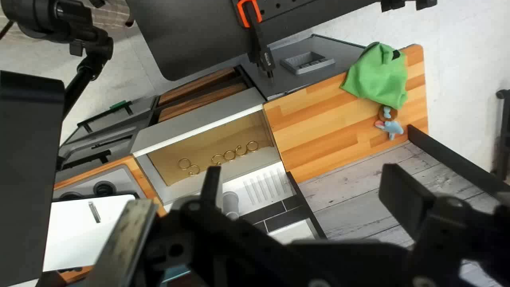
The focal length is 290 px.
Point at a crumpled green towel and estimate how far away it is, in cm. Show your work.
Position in the image: (376, 78)
Opposite edges: (370, 100), (394, 49)
Span in the image = √((394 - 370)² + (100 - 49)²) = 56 px
Actual span ≈ 13.9 cm
Distance from the camera = focal length × actual span / span in the image = 290 × 13.9 / 56 = 72.0 cm
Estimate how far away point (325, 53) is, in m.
0.93
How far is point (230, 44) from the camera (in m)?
0.48
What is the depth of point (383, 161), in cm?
83.5
